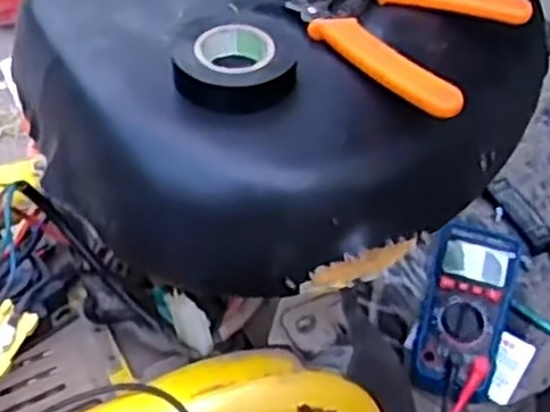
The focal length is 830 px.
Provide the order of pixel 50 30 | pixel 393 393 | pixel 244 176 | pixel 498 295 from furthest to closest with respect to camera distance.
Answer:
pixel 498 295, pixel 393 393, pixel 50 30, pixel 244 176

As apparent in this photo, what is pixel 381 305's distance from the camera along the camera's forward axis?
0.715 m

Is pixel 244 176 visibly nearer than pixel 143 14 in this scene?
Yes

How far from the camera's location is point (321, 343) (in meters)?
0.511

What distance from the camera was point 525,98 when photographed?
479 mm

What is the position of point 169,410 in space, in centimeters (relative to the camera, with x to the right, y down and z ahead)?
(-5.7, 10.9, 45.7)

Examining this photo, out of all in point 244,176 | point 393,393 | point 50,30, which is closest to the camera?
point 244,176

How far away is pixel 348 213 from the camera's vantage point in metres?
0.388

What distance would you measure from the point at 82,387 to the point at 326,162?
0.236 meters

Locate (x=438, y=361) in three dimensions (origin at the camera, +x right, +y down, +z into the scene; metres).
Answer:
(0.122, 0.116, 0.642)

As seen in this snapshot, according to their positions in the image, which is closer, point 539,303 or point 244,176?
point 244,176

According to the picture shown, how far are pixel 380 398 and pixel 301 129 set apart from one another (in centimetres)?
24.5

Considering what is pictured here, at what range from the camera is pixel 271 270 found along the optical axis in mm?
388

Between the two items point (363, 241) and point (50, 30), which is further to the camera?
point (50, 30)

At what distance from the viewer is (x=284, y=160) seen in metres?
0.394

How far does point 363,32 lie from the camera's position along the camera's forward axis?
0.410 meters

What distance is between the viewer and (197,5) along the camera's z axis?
1.467 ft

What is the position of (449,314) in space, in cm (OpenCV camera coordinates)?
(13.5, 8.3, 65.9)

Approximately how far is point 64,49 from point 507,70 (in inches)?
9.40

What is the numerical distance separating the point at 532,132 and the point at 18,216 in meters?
0.529

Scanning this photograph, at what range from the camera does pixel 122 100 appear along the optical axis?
1.317 feet

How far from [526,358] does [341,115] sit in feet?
1.140

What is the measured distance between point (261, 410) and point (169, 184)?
16.5cm
